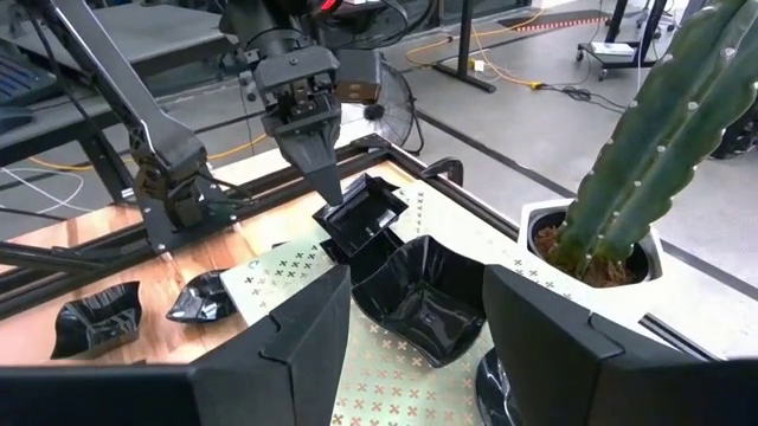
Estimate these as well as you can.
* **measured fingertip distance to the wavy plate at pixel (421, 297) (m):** 0.191
